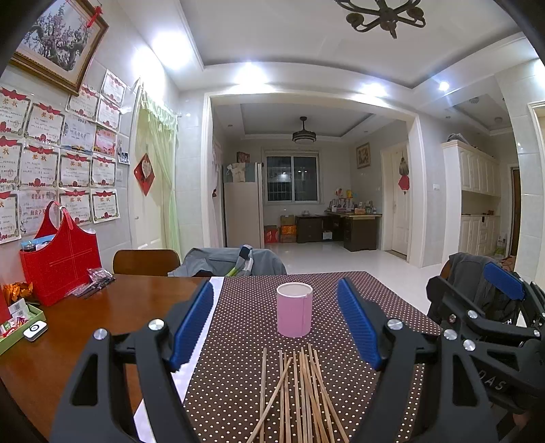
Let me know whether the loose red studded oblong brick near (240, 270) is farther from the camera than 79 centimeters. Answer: Not in this picture
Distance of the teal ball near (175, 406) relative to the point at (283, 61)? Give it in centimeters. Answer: Not visible
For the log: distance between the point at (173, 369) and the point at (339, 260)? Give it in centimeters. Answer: 353.2
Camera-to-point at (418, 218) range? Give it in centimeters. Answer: 269.0
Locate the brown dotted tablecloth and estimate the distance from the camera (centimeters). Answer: (246, 306), 57.6 centimeters
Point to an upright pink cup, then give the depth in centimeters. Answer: (294, 310), 41.4 centimeters
